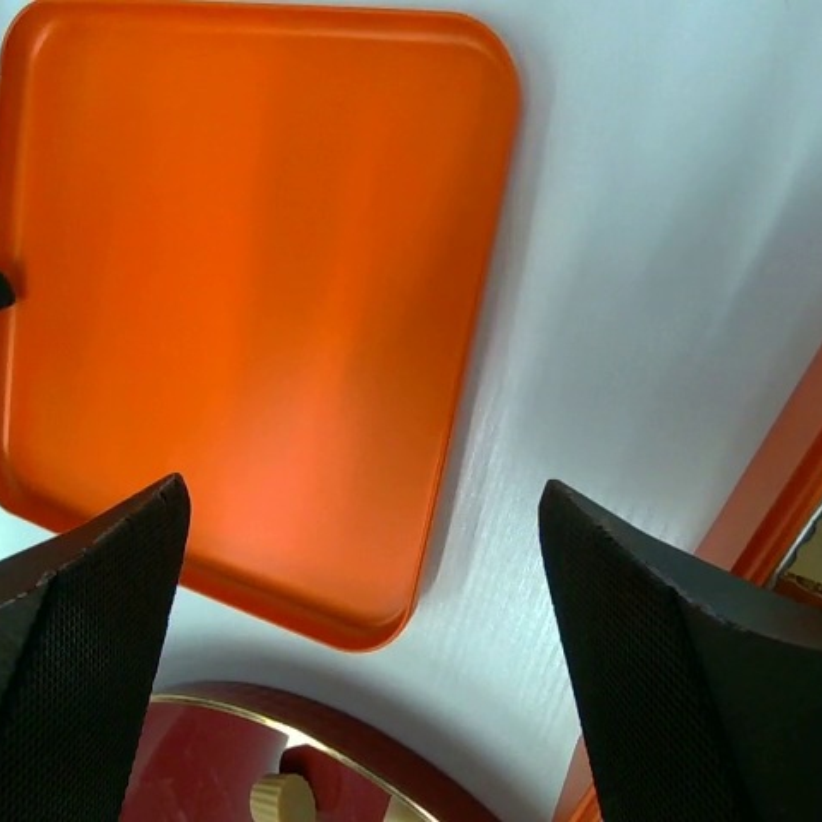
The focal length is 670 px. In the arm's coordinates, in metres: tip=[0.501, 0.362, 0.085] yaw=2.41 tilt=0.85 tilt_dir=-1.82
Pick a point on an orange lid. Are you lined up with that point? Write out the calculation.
Orange lid: at (247, 196)
Where the gripper would land if lowered straight down: (456, 445)
Offset right in the image ≈ -0.073 m
Offset up in the image ≈ 0.075 m
Image right, in the arm's axes = (cos(yaw), sin(yaw)) = (cos(2.41), sin(2.41)) = (-0.744, 0.668)
Image up, in the arm's axes = (-sin(yaw), cos(yaw)) = (-0.668, -0.744)
Move = offset right × image right + offset up × image up = -0.073 × (-0.744, 0.668) + 0.075 × (-0.668, -0.744) = (0.004, -0.105) m
Target = tip + move = (0.501, 0.362) + (0.004, -0.105) = (0.505, 0.257) m
Length of the move = √(0.004² + (-0.105)²) = 0.105 m
Lined up (within 0.02 m)? 0.105 ≥ 0.02, so no
